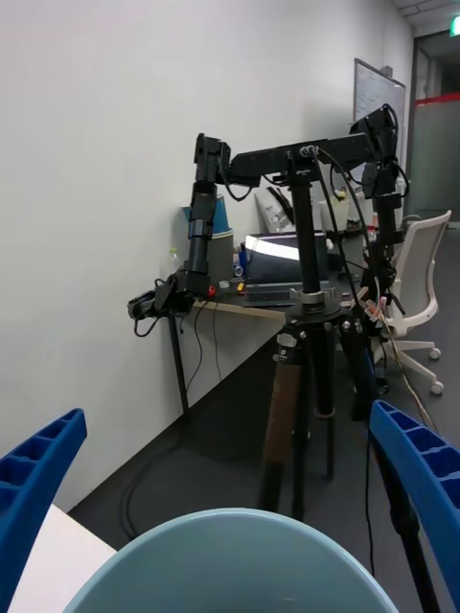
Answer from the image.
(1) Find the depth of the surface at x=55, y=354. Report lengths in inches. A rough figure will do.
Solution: About 52 inches.
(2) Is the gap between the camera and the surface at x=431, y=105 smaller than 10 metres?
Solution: Yes.
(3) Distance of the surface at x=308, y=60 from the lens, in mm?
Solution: About 2637 millimetres.
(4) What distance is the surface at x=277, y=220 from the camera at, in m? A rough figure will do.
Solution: About 2.33 metres.
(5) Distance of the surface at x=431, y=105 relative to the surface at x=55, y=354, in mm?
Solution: About 6567 millimetres.
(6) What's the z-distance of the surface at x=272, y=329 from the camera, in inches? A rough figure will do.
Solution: About 104 inches.
